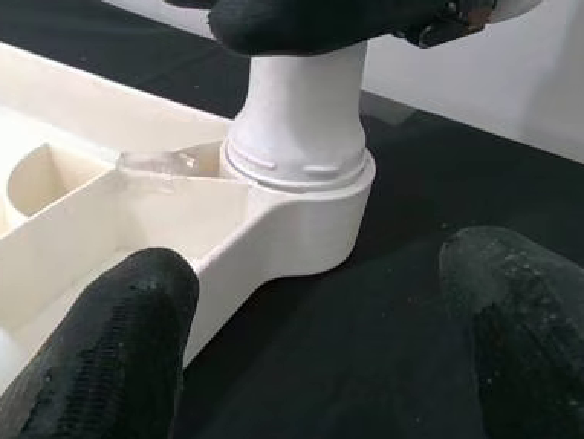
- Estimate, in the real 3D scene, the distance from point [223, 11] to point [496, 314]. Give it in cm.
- Approx. 10.9 centimeters
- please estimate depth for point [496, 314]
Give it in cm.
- Approx. 8.0 centimeters
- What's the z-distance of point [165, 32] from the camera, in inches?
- Approx. 17.1 inches
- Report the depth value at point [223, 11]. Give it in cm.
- Approx. 15.6 centimeters
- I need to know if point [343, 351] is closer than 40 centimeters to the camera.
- Yes
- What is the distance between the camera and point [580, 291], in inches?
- Approx. 2.9 inches
